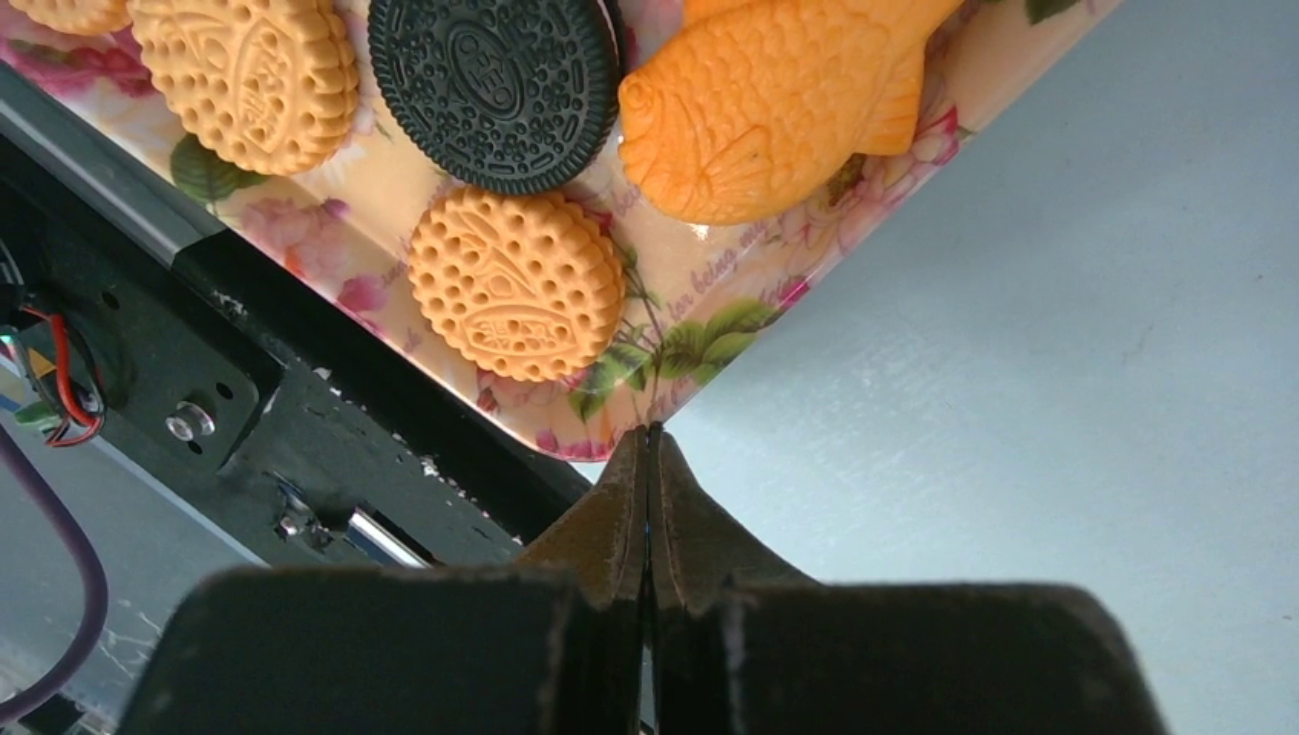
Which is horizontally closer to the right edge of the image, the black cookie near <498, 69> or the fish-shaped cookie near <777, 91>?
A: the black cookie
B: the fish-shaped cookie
B
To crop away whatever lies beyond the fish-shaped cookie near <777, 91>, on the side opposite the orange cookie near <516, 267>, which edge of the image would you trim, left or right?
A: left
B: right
B
